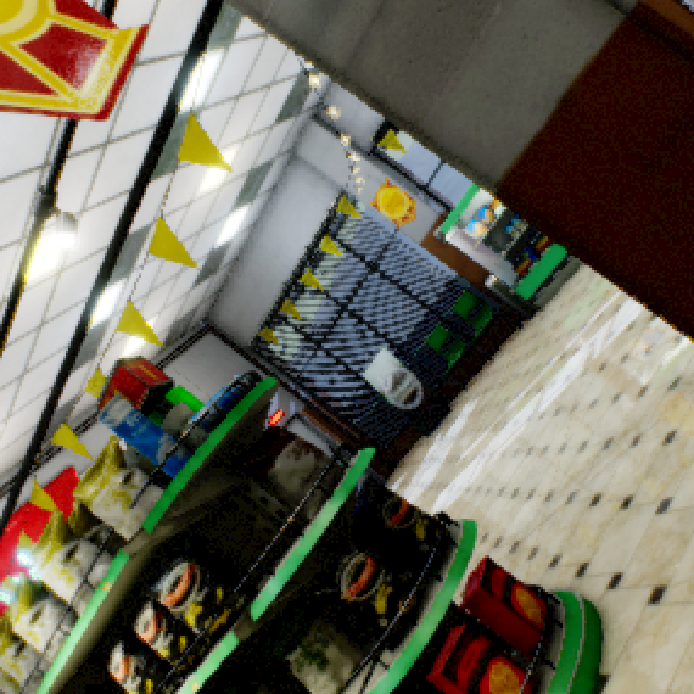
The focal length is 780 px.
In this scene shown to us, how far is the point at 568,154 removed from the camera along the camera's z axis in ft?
7.73

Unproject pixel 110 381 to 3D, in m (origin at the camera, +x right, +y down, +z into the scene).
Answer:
(-1.13, 0.16, 3.69)

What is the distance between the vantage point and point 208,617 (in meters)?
3.44

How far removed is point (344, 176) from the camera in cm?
1339

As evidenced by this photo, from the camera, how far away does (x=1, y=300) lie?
793cm

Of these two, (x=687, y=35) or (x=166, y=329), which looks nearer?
(x=687, y=35)

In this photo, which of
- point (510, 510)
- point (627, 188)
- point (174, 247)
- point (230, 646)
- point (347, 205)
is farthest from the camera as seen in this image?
point (347, 205)

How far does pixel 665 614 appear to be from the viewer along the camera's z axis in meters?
3.19

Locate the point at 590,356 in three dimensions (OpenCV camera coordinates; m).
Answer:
(2.27, 0.08, 7.33)

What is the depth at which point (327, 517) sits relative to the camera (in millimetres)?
3340

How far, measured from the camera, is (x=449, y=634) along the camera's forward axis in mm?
3526

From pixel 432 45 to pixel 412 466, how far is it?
11.7 metres

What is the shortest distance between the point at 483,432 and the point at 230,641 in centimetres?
675

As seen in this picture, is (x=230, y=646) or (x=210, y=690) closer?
(x=230, y=646)

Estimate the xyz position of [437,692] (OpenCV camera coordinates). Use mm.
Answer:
(439, 1693, 3870)

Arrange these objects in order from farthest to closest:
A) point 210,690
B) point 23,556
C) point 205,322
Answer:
point 205,322, point 23,556, point 210,690

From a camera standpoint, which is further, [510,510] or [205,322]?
[205,322]

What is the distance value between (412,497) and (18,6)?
10.4m

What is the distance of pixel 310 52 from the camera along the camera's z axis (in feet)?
8.27

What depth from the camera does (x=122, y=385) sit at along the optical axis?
367 centimetres

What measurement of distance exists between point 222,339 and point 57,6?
14827 mm

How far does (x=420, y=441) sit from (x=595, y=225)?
1297 cm

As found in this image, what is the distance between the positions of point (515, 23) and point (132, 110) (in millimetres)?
6202
